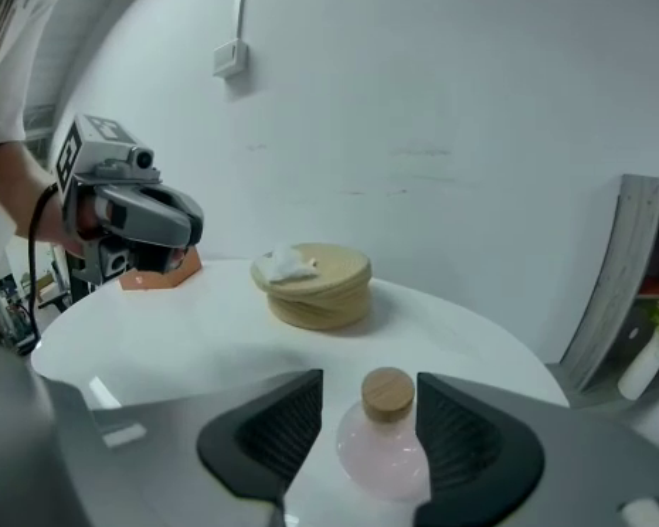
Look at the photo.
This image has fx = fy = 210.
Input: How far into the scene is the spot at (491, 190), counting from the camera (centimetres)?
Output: 38.1 centimetres
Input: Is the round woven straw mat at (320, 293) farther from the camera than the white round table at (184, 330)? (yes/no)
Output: no
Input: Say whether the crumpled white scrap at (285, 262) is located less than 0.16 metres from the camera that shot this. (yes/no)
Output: no
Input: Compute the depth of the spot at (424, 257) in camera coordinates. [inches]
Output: 19.5 inches
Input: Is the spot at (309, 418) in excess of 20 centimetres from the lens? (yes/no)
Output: no
